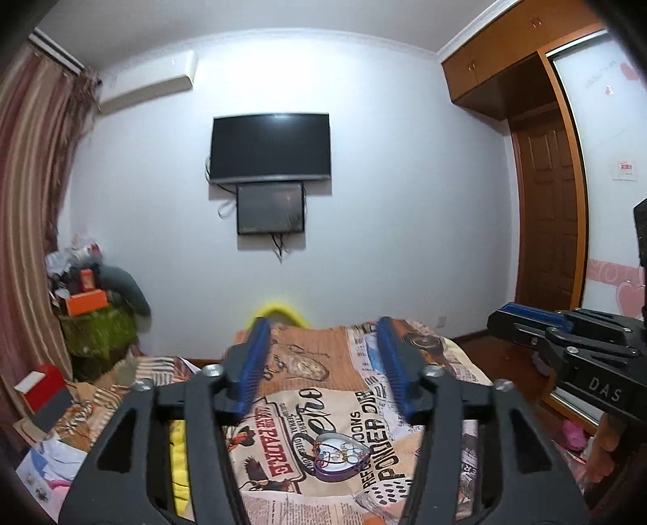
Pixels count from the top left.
Point to a printed bedspread. (323, 363)
Tell me if the purple heart-shaped jewelry tin is farther away than pixel (155, 256). nope
Camera-to-pixel (495, 239) range? about 178 centimeters
What's the distance from my viewpoint to the TV located at (270, 147)? about 135 centimeters
